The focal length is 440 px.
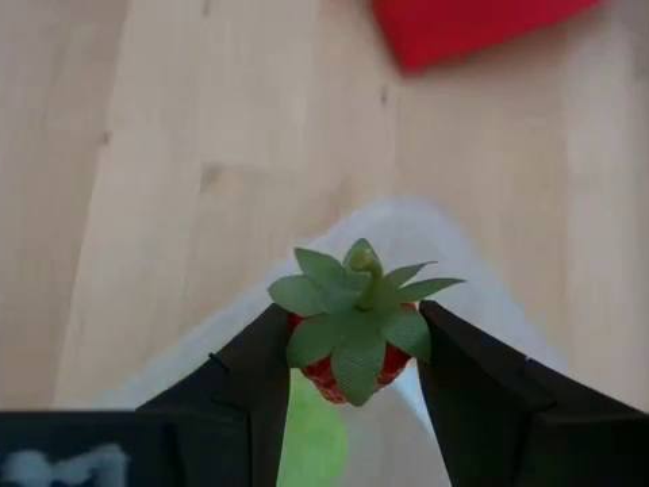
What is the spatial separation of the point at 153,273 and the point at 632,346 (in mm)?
238

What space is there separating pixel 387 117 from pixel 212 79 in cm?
9.0

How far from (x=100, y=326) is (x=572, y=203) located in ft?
0.792

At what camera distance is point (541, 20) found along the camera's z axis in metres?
0.224

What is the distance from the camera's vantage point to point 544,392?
63mm

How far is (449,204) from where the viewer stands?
224 mm

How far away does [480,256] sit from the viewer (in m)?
0.221

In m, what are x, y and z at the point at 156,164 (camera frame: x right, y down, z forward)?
(-0.079, -0.037, 0.201)

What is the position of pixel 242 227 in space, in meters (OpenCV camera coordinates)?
(-0.038, -0.007, 0.202)

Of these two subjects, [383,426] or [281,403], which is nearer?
[281,403]

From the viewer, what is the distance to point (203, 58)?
21.6cm

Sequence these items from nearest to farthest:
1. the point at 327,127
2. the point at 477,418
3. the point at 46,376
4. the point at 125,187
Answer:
the point at 477,418
the point at 46,376
the point at 125,187
the point at 327,127

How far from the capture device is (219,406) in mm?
58

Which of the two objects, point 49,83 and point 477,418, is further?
point 49,83

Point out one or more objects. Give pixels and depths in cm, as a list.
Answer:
- green leafy cap (348, 337): 9.1 cm

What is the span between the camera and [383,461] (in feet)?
0.628

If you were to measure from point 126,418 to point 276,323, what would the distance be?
0.057 m

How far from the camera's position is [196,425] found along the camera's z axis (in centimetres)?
4.2
